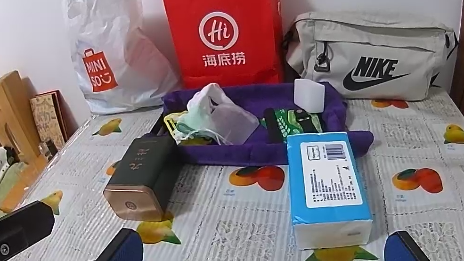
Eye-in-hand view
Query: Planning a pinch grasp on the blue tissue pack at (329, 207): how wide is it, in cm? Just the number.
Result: 8.8
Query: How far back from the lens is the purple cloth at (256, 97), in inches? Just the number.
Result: 23.9
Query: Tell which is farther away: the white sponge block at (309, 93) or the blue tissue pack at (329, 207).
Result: white sponge block
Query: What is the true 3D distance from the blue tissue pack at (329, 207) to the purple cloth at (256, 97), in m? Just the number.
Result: 0.358
